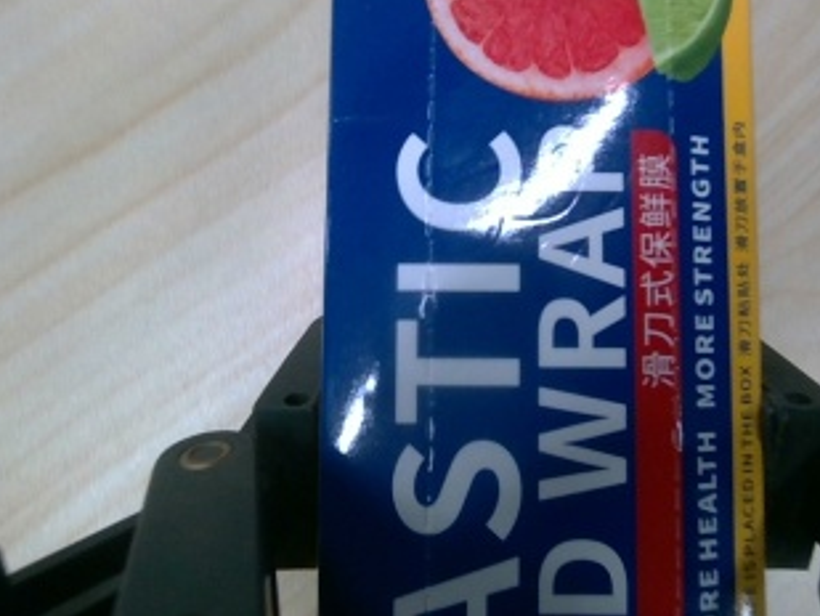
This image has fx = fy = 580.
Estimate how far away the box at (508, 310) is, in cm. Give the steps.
Actual size ≈ 5.2 cm
Edge pixels: (325, 310), (757, 310)
Size in the image = 757 − 325 = 432 px
Depth = focal length × actual size / size in the image = 580 × 5.2 / 432 = 7.0 cm
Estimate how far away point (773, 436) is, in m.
0.069
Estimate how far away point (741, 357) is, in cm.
6.8
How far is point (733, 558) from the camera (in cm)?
6.7
